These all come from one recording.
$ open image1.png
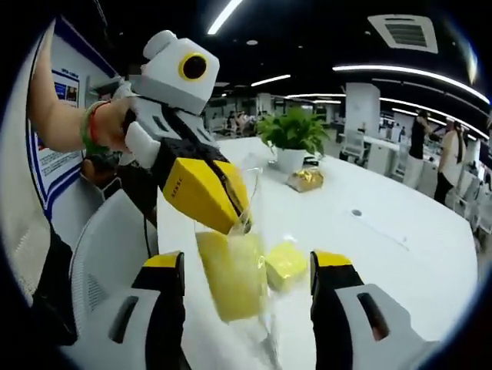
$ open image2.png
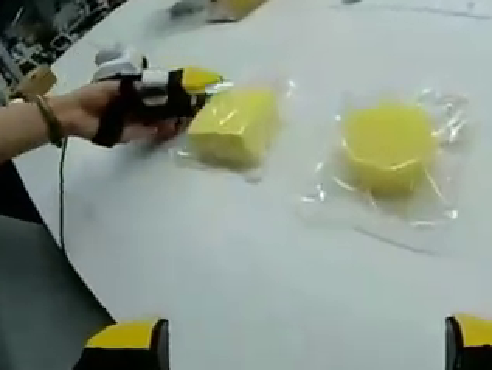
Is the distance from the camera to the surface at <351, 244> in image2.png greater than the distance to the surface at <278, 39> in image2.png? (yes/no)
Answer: no
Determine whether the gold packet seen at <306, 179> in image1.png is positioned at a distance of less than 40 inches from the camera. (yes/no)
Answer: yes
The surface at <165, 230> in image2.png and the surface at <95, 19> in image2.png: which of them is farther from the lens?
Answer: surface at <95, 19> in image2.png
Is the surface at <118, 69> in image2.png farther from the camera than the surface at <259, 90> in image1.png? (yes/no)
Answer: no
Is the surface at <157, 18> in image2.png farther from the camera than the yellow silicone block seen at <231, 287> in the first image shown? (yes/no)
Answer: yes
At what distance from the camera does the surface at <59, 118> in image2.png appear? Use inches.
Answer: 14.2
